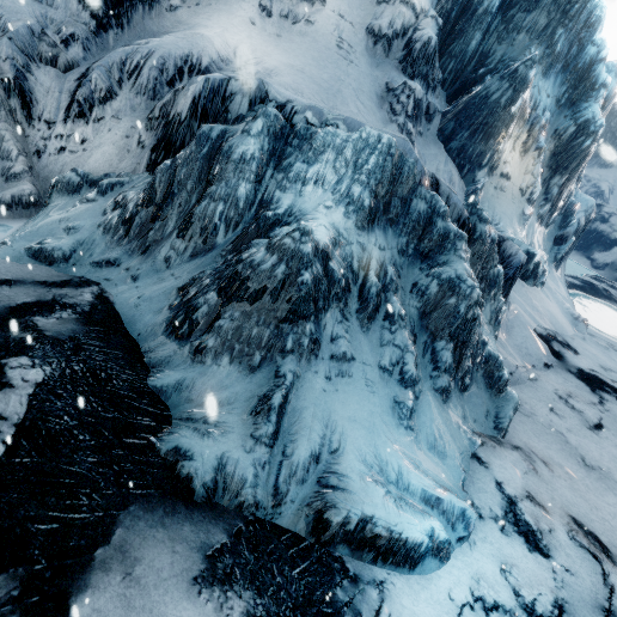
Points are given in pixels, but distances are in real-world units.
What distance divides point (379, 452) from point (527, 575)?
10.8 ft

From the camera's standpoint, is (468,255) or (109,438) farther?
(468,255)

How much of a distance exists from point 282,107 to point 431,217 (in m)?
4.59

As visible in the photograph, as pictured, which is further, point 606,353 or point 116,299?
point 606,353

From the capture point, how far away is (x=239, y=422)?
6352 mm

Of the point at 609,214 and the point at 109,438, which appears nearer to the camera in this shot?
the point at 109,438

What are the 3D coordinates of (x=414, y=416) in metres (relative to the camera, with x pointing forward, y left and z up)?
(8.19, -2.26, -2.33)

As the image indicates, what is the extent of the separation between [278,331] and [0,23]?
1149 centimetres

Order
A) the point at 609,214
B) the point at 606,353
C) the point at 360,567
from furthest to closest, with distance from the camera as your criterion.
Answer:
the point at 609,214 > the point at 606,353 > the point at 360,567

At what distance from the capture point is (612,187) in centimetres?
7786

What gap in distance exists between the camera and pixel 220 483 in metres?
5.66

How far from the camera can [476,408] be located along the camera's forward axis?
977 cm

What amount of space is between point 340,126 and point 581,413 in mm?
11607

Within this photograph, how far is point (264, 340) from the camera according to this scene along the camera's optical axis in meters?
7.15

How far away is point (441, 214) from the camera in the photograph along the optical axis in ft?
31.8

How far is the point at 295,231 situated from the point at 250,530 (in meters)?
4.99

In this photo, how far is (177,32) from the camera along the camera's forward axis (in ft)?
44.7

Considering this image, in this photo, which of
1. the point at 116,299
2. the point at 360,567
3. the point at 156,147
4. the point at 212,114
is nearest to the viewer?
the point at 360,567

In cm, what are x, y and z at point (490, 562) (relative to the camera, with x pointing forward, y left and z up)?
(665, -320, -447)

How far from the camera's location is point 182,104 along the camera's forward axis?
9.70 metres

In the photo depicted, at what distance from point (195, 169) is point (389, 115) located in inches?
454

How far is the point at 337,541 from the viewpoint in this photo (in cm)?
577

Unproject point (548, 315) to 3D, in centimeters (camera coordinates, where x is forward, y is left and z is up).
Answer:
(1866, -1150, -34)
